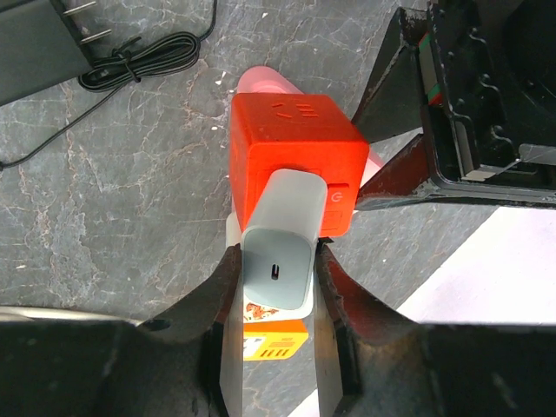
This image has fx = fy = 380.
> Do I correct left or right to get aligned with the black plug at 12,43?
Left
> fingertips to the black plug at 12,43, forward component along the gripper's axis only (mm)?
Approximately 73 millimeters
